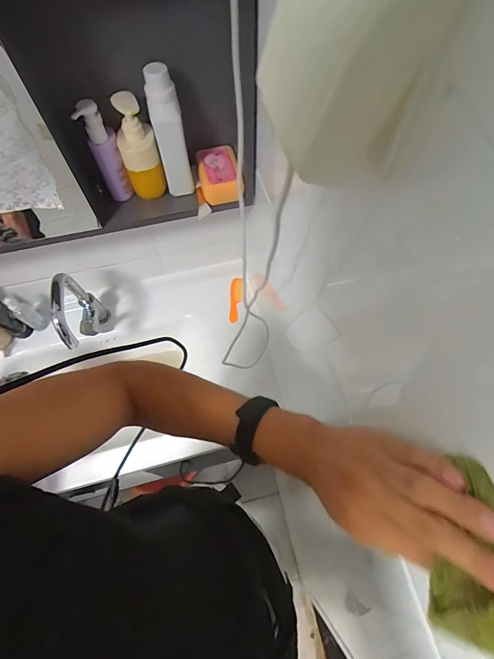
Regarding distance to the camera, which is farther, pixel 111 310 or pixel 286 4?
pixel 111 310

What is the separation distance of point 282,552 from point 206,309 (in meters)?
1.119

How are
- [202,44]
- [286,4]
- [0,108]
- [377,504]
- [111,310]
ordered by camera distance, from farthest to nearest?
[111,310] → [202,44] → [0,108] → [377,504] → [286,4]

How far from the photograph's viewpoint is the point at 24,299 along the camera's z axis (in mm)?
833

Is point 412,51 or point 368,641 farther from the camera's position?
point 368,641

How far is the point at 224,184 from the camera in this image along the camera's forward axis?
57.6 centimetres

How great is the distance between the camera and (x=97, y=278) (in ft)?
2.837

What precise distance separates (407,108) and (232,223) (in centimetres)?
63.6

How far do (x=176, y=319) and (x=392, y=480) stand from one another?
2.494ft

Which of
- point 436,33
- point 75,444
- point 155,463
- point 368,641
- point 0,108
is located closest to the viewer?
point 436,33

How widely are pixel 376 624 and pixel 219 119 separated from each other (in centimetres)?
167.6

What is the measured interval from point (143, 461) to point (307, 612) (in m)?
1.090

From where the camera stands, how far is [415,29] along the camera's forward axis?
0.139 metres

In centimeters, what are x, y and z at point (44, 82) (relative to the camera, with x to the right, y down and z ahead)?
(-33.2, -40.6, 56.4)

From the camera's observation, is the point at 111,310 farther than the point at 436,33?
Yes

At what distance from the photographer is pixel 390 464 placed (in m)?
0.237

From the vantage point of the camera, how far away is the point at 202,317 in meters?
0.920

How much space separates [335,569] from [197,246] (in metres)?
1.332

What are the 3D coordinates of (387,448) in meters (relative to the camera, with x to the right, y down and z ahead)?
(0.101, 0.086, 0.248)

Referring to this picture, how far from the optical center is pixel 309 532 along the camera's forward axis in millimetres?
1420

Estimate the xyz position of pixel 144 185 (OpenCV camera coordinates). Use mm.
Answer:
(-178, -249, 596)

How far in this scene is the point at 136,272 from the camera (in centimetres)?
89.2

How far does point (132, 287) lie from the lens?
0.926 m
